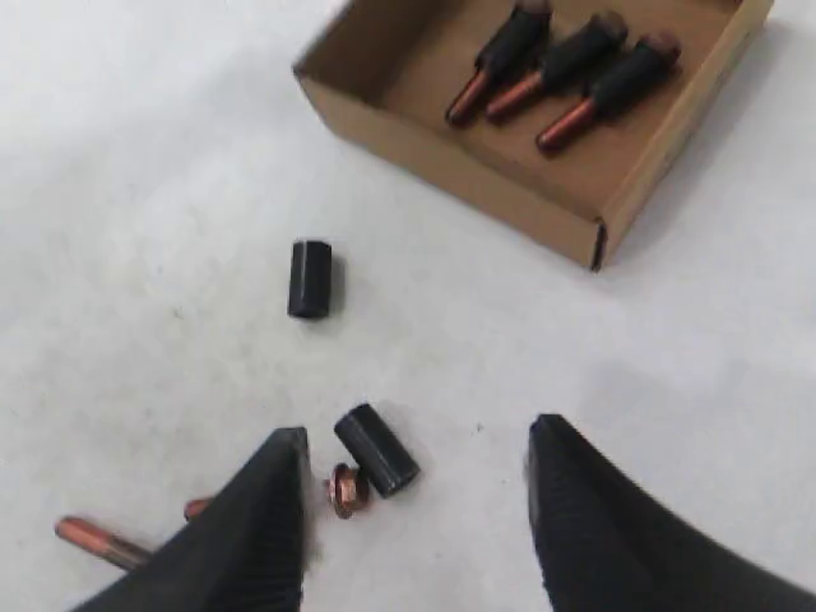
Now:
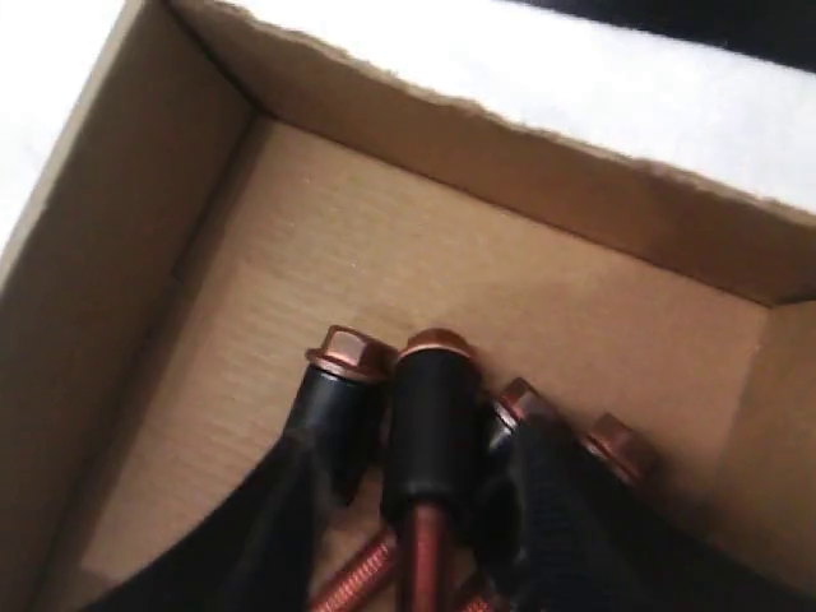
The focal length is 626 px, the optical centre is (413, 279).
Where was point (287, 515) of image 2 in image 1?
on the gripper
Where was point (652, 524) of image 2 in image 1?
on the gripper
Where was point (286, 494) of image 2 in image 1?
on the gripper
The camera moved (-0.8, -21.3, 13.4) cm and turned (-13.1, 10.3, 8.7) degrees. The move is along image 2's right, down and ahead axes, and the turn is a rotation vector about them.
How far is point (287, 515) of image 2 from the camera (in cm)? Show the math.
In image 1: it moves with the camera, so can't triangulate
Depth by eye ≈ 8.3 cm
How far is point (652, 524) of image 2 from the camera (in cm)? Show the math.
In image 1: it moves with the camera, so can't triangulate
Depth by eye ≈ 7.5 cm
